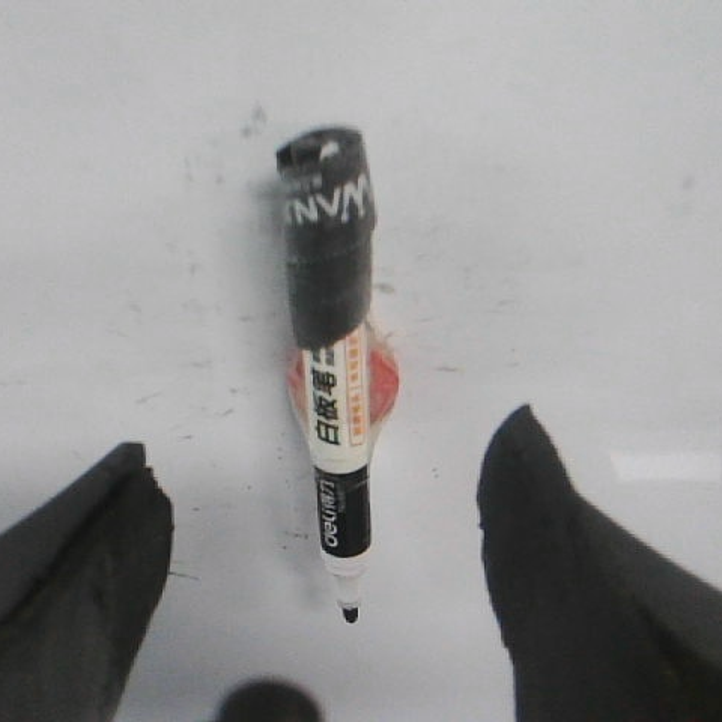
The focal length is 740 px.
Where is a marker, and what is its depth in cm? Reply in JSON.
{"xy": [343, 376], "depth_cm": 17.4}
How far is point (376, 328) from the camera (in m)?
0.192
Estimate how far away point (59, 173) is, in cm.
18.1
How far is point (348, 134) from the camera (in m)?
0.153
